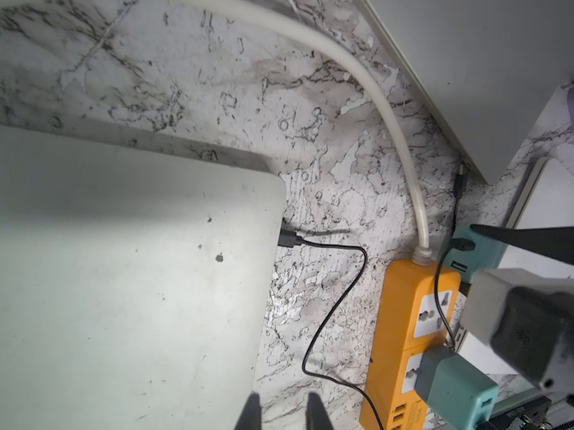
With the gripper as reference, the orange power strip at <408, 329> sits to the right.
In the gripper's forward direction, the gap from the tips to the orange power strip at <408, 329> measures 10.2 cm.
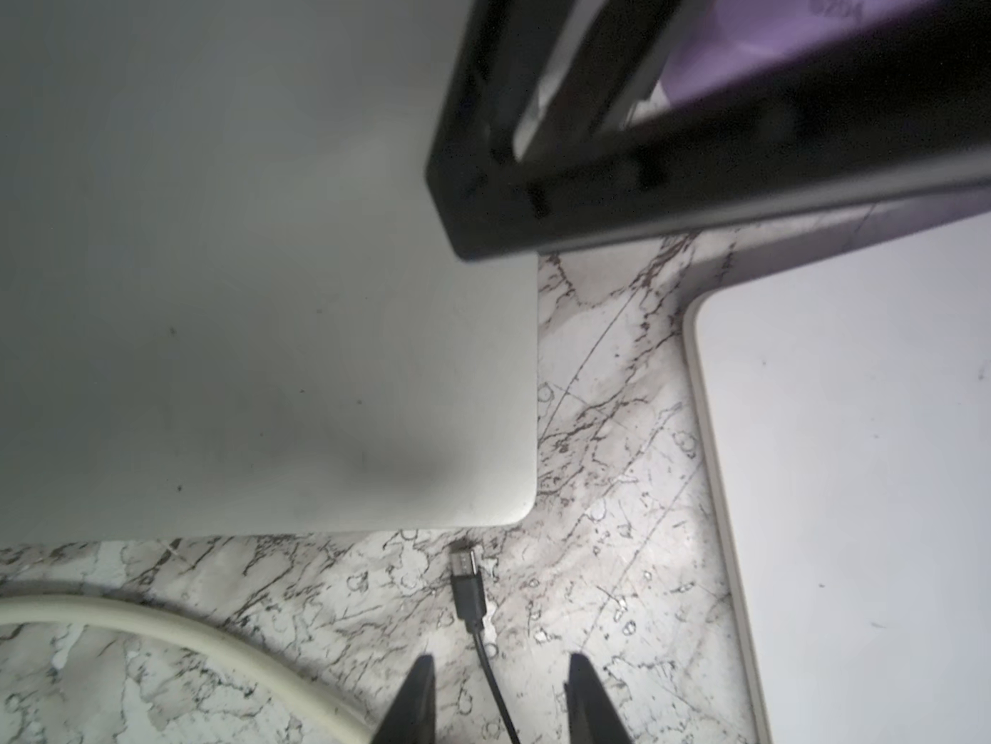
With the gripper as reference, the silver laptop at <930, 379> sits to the right.
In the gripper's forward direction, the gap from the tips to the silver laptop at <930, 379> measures 6.6 cm.
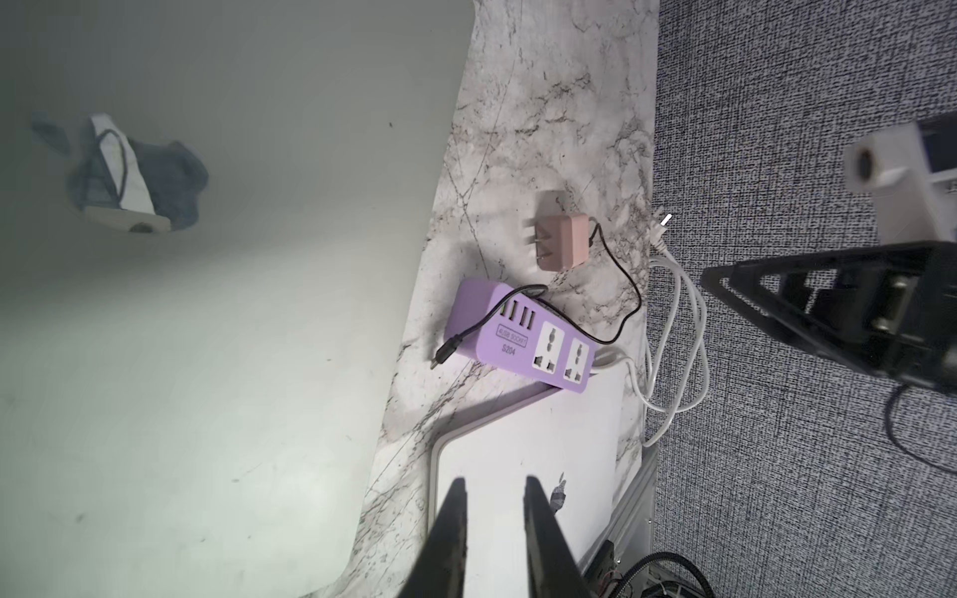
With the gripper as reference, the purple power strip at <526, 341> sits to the right.
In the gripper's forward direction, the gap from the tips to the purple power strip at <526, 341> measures 13.2 cm.
